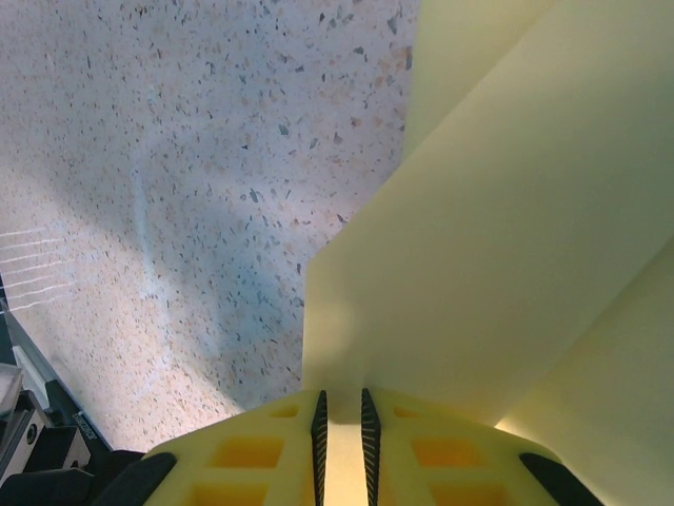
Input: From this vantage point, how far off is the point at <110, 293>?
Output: 0.259 m from the camera.
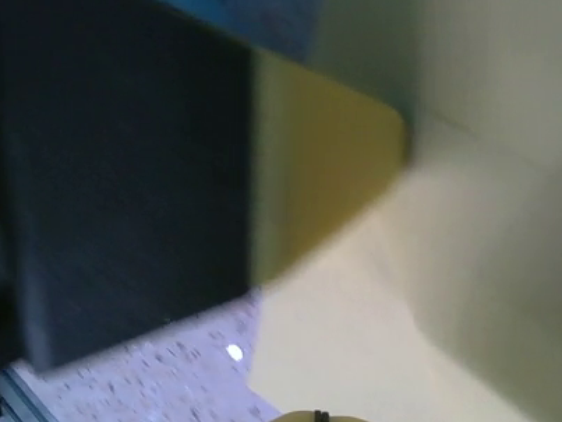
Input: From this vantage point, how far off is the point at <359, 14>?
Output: 0.106 m from the camera.
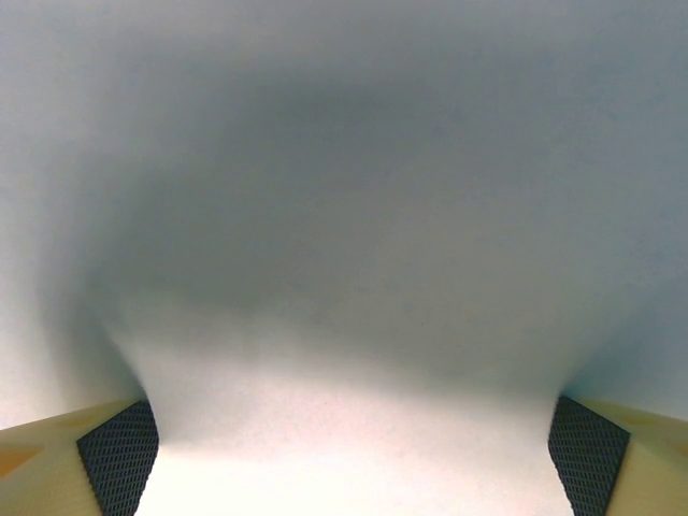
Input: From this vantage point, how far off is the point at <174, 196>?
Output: 0.073 m from the camera.
